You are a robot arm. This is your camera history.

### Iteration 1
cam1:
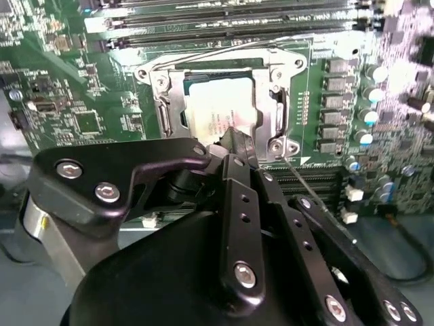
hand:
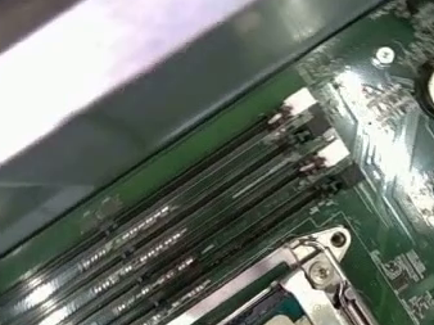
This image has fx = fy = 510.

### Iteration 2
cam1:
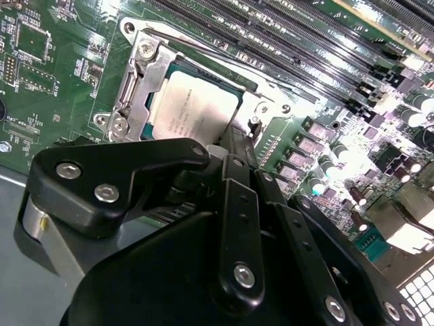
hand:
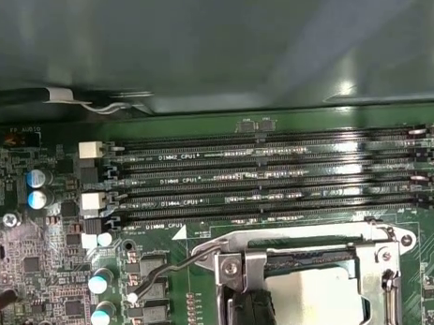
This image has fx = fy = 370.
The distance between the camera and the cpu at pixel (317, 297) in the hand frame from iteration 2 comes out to 16.3 centimeters.
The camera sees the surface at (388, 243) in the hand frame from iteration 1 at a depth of 18.6 centimeters.
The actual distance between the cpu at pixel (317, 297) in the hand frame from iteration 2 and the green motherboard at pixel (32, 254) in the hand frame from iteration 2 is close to 12.7 centimeters.
